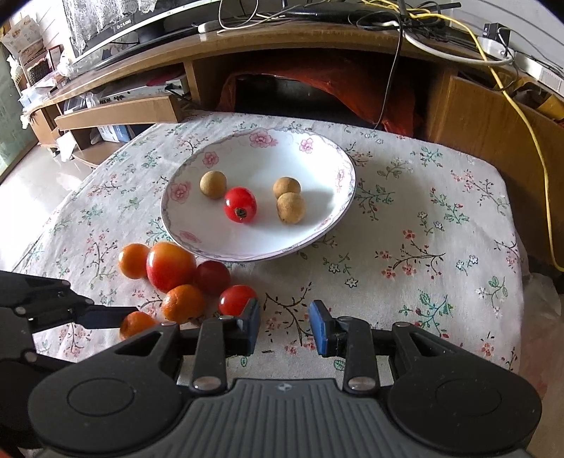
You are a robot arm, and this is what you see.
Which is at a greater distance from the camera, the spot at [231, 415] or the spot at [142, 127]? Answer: The spot at [142, 127].
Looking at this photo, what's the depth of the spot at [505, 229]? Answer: 19.3 centimetres.
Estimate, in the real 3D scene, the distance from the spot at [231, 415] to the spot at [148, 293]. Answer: 19.8 centimetres.
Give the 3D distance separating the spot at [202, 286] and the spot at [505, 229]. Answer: 28.7 centimetres.
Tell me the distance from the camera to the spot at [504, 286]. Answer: 16.2 centimetres.
